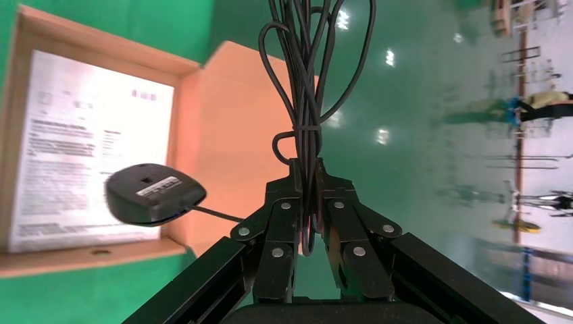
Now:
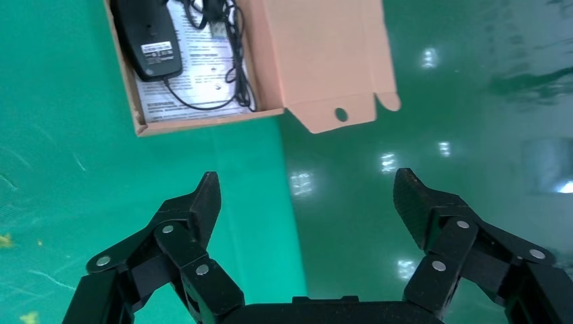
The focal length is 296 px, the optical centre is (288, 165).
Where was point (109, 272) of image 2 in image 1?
on the gripper
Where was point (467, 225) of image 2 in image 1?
on the gripper
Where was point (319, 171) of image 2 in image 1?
hidden
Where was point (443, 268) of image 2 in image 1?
on the gripper
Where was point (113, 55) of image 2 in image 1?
out of view
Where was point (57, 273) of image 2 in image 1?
out of view
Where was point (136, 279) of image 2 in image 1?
on the gripper
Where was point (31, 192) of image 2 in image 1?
out of view
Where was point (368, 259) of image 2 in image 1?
out of view
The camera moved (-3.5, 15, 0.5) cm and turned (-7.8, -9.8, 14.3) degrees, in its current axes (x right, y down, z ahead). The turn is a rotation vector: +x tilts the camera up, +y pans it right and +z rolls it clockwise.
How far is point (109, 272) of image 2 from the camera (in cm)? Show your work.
Match in image 1: it moves with the camera, so can't triangulate
Depth by eye ≈ 8.5 cm
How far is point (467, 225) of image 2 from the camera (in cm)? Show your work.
Match in image 1: it moves with the camera, so can't triangulate
Depth by eye ≈ 10.1 cm
